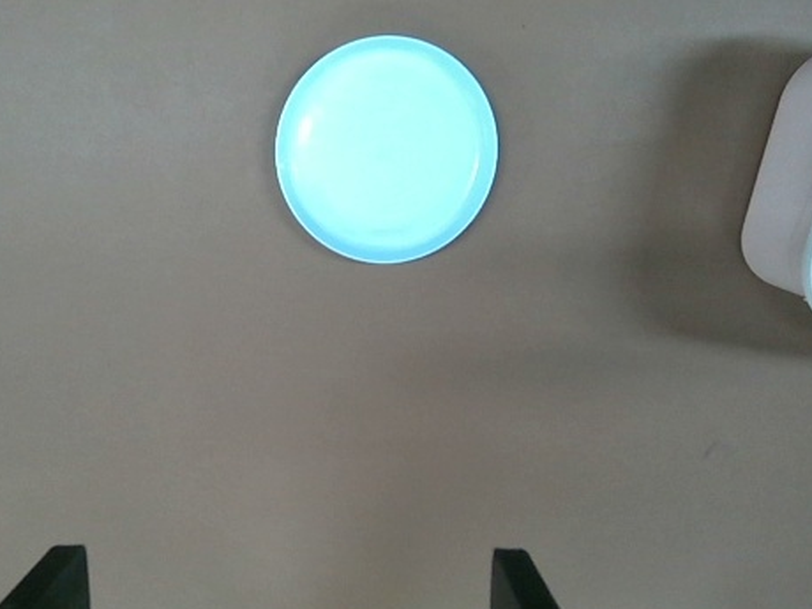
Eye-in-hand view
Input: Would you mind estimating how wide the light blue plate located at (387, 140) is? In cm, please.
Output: Approx. 19 cm
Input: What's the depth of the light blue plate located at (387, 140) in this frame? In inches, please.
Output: Approx. 23 in
